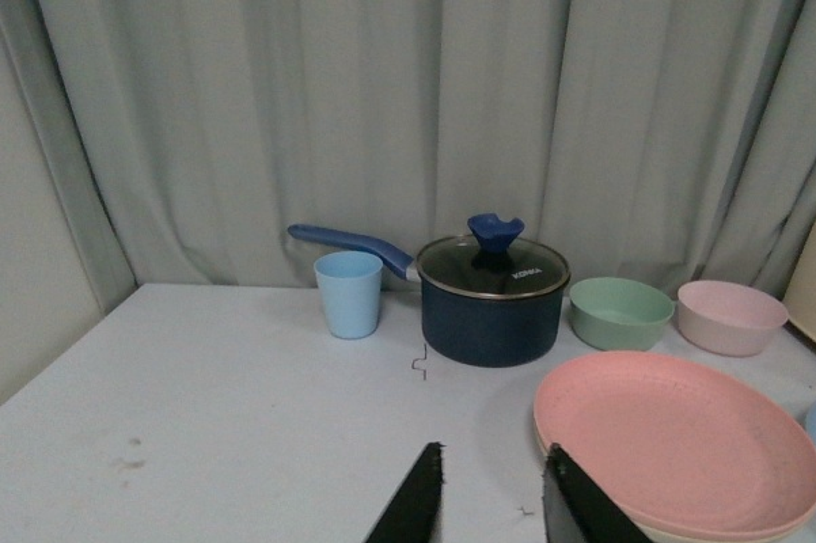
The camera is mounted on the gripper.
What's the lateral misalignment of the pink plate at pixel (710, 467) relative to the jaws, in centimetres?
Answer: right: 22.0
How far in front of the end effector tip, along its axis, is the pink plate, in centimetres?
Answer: 25.2
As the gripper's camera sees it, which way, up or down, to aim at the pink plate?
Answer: down
